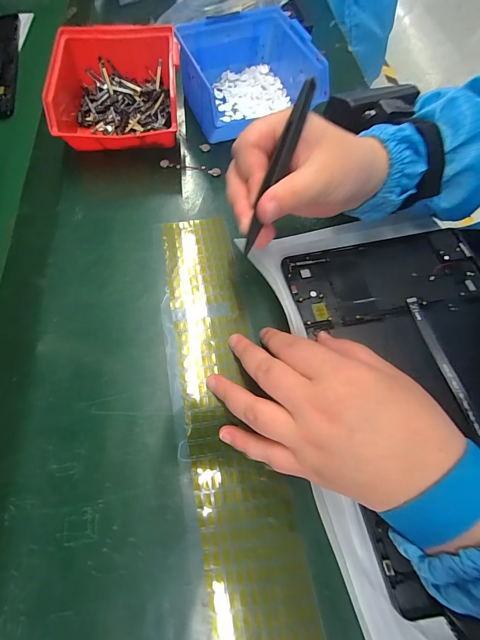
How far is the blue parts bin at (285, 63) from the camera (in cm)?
34.4
